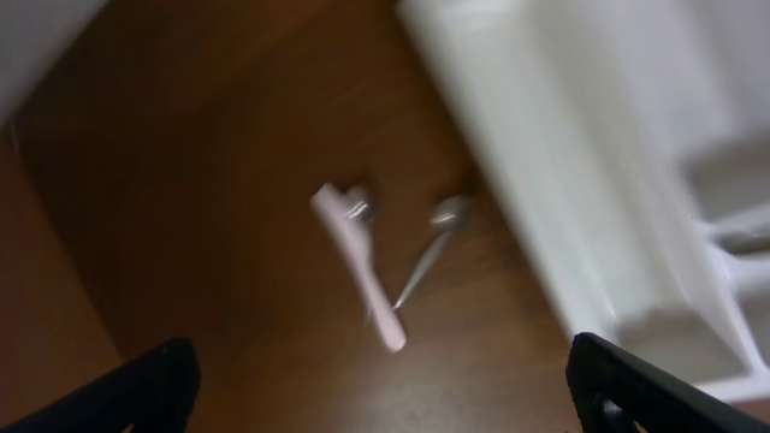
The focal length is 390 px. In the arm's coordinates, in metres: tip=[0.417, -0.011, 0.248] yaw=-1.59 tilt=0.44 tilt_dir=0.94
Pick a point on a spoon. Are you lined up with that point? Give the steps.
Spoon: pixel (450, 214)
Going straight down, the gripper lands at: (494, 200)
Offset right in the image ≈ -0.037 m
Offset up in the image ≈ -0.016 m
Image right, in the arm's axes = (cos(yaw), sin(yaw)) = (cos(-1.59), sin(-1.59)) = (-0.019, -1.000)
Image up, in the arm's axes = (-sin(yaw), cos(yaw)) = (1.000, -0.019)
Move = offset right × image right + offset up × image up = -0.037 × (-0.019, -1.000) + (-0.016) × (1.000, -0.019) = (-0.015, 0.037) m
Goal = tip + move = (0.417, -0.011) + (-0.015, 0.037) = (0.402, 0.026) m
Length of the move = √((-0.015)² + 0.037²) = 0.040 m
Lined up (within 0.02 m)? 0.040 ≥ 0.02, so no
